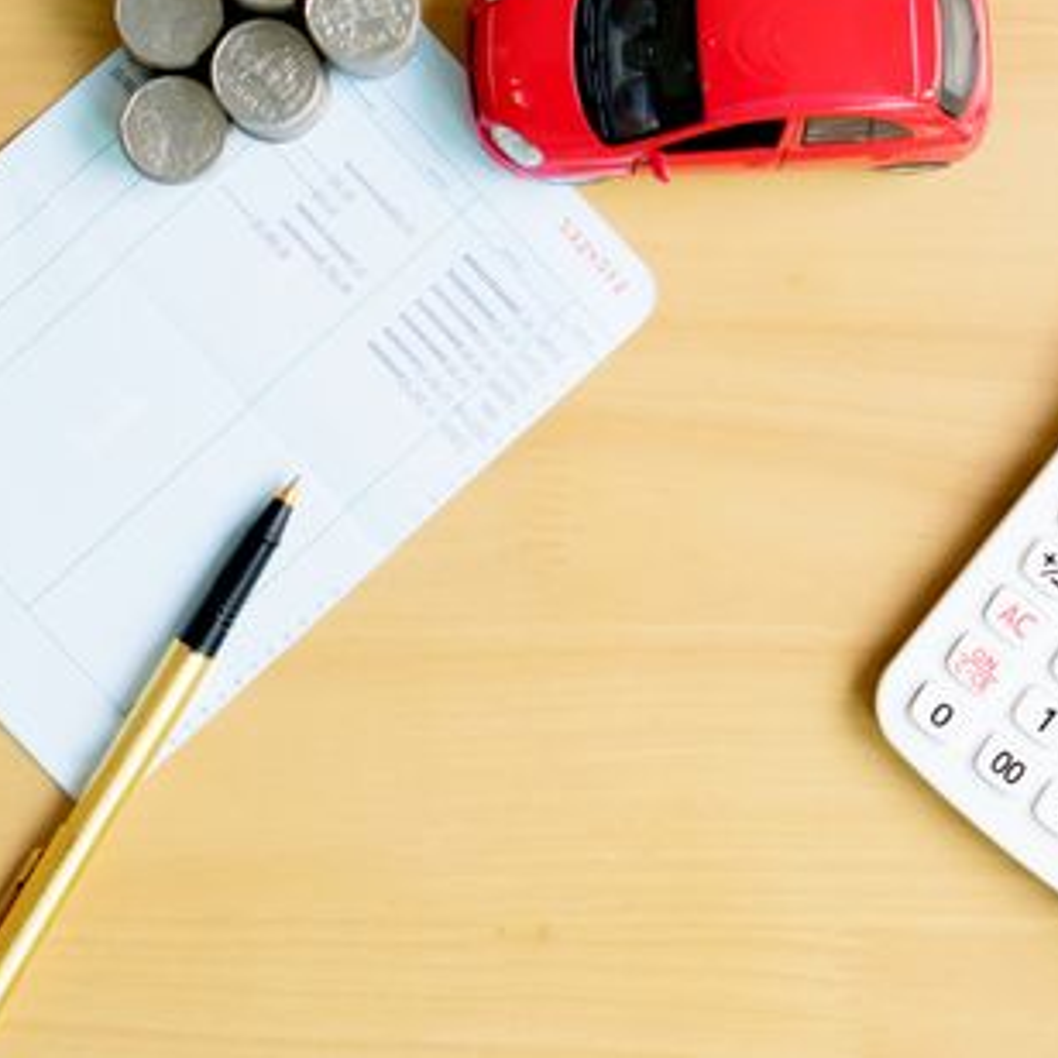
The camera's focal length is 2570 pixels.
What's the depth of the gold pen seen at [104, 788] in this frame? Report lengths in inches.
20.7 in
